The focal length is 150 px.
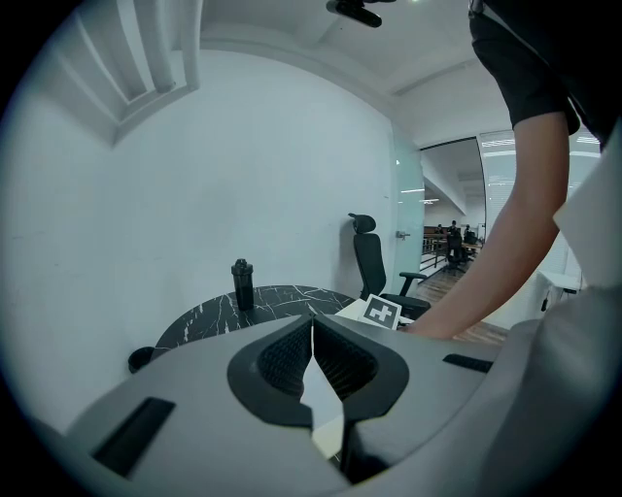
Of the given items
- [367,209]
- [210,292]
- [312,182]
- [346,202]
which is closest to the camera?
[210,292]

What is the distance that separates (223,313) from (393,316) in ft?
2.013

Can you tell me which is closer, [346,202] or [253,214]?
[253,214]

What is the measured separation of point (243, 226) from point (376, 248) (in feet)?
3.539

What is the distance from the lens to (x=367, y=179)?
1.322 metres

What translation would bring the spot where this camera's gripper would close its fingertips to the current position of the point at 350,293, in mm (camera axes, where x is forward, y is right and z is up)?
(1258, 356, -417)

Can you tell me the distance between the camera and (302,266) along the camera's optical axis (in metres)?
1.081

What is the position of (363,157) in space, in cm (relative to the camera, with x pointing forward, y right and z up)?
(127.7, 50.1, 86.8)

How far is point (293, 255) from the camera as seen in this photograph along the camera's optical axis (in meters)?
1.038

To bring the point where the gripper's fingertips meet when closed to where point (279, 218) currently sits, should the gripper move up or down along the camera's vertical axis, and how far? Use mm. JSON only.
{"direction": "up", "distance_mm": 232}

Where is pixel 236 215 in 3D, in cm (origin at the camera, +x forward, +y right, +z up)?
(82.2, -46.2, 18.6)

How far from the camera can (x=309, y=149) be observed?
0.998m

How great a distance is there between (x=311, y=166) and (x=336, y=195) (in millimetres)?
309

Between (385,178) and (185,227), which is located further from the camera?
(385,178)

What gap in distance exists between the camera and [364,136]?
1.262 m

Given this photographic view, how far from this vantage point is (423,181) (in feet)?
6.167

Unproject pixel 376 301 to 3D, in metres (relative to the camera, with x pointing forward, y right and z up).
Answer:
(0.248, 0.117, -0.103)

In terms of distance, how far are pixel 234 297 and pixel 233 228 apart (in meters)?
0.409

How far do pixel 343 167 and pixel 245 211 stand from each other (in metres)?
0.885

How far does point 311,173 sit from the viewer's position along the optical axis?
3.382 feet

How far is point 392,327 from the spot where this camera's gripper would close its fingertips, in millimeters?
167

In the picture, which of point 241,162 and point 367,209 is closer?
point 241,162

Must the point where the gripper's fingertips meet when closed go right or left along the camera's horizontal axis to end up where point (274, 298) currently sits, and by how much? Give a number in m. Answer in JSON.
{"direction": "left", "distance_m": 0.196}

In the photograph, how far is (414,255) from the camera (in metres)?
1.867

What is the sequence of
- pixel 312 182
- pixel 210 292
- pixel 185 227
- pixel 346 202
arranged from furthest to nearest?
1. pixel 346 202
2. pixel 312 182
3. pixel 210 292
4. pixel 185 227

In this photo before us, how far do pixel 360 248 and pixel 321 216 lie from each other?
1.229 feet

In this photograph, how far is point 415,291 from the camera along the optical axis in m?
2.201
